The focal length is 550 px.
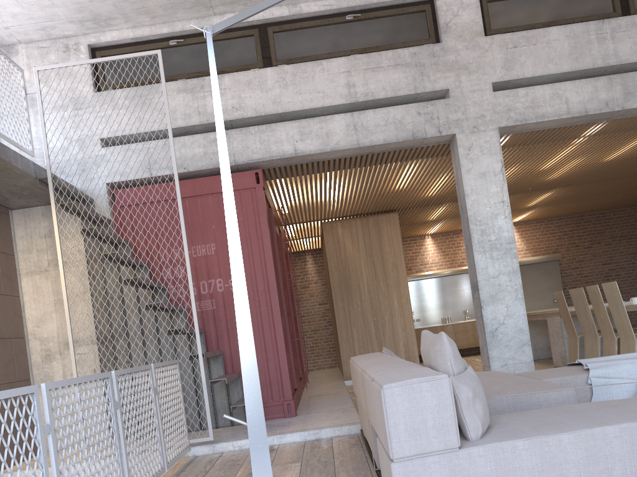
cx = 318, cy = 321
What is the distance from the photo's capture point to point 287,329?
7.77 meters

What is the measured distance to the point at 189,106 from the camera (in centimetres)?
669

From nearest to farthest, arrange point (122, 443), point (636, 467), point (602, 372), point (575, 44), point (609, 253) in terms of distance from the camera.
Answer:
point (636, 467) < point (122, 443) < point (602, 372) < point (575, 44) < point (609, 253)

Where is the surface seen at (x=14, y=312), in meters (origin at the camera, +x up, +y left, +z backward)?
(0.10, 3.56, -6.39)

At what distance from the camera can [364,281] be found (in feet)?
34.5

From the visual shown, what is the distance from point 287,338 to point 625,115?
17.2 ft

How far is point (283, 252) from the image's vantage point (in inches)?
382

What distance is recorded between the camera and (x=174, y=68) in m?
6.80

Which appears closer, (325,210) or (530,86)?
(530,86)

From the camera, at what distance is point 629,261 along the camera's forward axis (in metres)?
14.5

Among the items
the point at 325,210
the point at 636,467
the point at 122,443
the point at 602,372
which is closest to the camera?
the point at 636,467

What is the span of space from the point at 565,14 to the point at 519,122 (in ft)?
5.00

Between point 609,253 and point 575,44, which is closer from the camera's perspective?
point 575,44

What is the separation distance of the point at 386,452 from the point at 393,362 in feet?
3.47

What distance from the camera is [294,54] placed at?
679 cm

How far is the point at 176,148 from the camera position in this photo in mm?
6677

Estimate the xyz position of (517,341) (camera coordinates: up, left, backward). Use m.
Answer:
(-0.26, -2.40, -6.58)

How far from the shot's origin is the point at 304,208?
31.0 feet

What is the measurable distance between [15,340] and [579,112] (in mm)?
7247

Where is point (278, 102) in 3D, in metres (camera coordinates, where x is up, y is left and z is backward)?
(2.67, 0.49, -6.68)

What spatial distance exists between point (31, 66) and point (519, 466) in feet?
23.6

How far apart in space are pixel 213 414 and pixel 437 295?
347 inches

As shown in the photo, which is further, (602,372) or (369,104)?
(369,104)
